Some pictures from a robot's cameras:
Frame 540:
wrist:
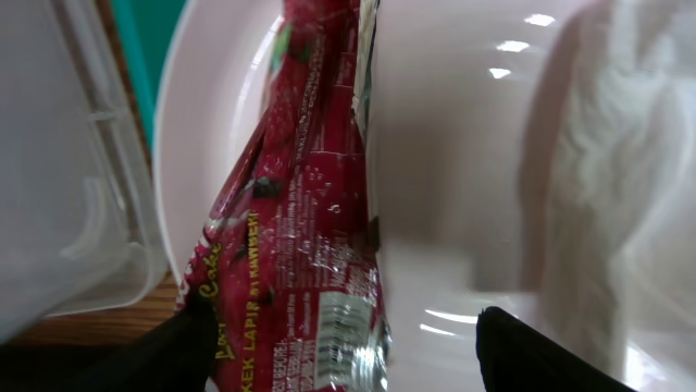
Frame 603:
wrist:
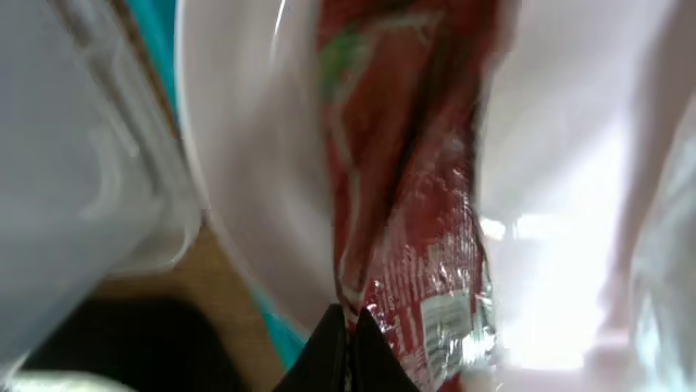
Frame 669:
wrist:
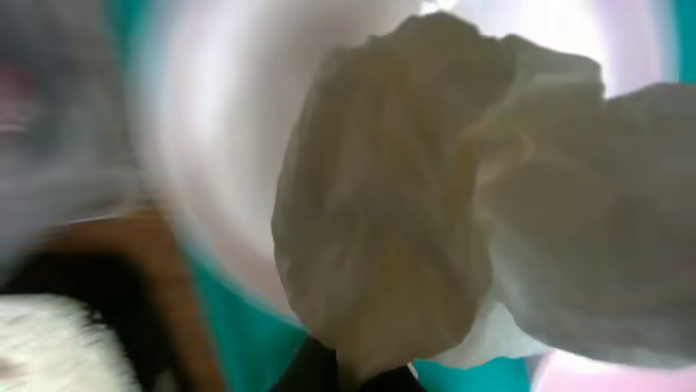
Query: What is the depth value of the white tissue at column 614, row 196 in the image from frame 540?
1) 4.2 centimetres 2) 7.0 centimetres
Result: 2)
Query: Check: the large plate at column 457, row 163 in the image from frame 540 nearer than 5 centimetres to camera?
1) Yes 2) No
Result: 2)
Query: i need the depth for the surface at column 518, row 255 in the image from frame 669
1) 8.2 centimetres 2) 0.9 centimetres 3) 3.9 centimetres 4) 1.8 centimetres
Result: 1)
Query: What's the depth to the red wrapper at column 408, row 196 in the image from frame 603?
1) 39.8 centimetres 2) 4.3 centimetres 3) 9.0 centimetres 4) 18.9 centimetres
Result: 3)
